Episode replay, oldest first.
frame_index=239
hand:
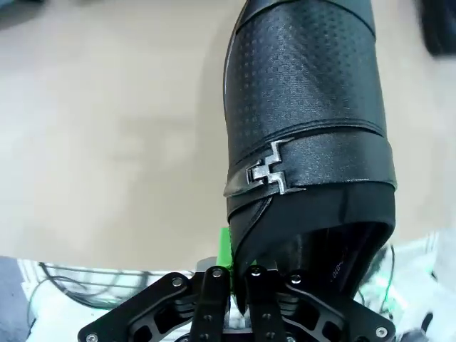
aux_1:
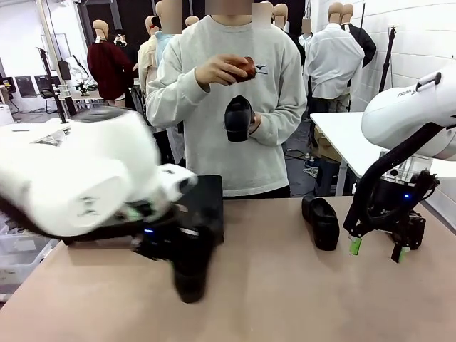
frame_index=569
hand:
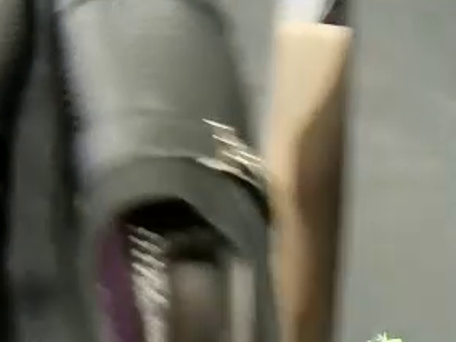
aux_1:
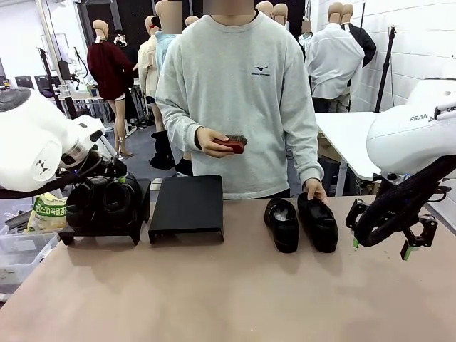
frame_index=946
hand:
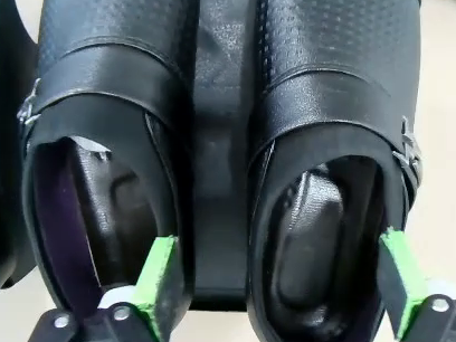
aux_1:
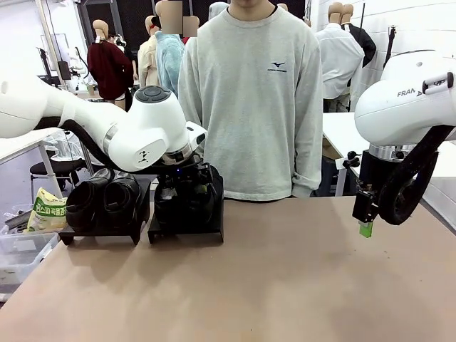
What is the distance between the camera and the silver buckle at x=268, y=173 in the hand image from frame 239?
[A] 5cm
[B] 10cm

[B]

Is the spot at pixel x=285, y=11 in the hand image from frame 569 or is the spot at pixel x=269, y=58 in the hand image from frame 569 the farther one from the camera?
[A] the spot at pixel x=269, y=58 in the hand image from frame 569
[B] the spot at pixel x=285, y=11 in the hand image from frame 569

[B]

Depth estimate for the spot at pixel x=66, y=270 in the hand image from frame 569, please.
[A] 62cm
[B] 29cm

[B]

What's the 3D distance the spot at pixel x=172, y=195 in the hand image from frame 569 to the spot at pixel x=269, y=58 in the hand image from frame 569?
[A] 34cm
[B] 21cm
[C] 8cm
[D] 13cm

[D]

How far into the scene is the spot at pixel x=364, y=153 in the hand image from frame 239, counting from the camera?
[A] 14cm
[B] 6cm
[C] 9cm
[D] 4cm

[C]

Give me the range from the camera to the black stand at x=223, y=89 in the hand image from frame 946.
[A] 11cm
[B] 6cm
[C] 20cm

[C]

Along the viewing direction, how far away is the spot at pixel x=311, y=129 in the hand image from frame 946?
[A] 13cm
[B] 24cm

[A]

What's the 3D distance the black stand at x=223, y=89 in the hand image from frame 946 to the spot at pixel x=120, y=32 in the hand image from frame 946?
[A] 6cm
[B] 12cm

[A]

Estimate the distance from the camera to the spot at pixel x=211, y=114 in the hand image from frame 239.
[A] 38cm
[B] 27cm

[B]

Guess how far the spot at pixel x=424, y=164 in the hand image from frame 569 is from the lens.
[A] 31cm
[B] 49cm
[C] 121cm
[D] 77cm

[A]

